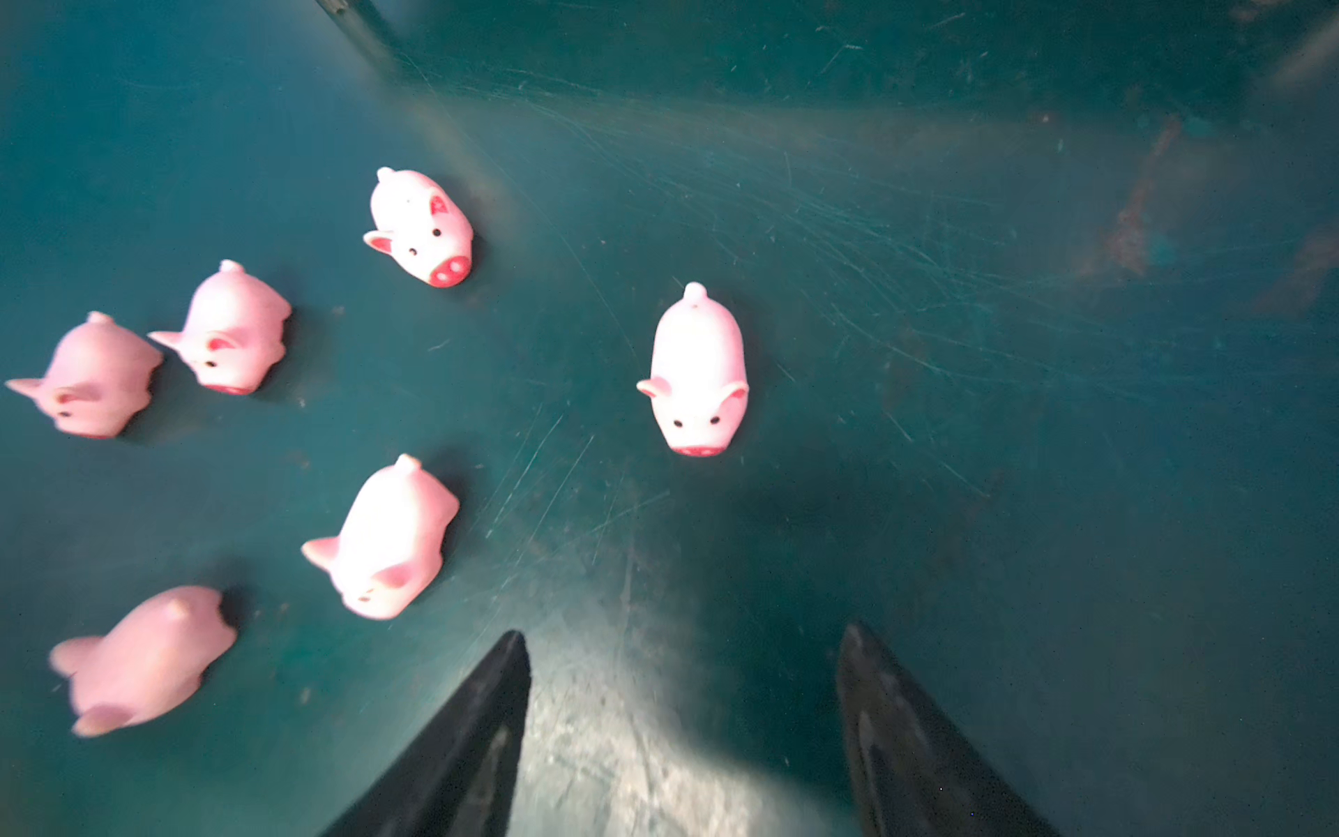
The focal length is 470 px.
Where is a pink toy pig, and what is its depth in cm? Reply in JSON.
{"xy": [694, 385], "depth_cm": 13.9}
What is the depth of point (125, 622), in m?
0.158
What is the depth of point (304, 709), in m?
0.163
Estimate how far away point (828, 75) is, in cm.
19.0
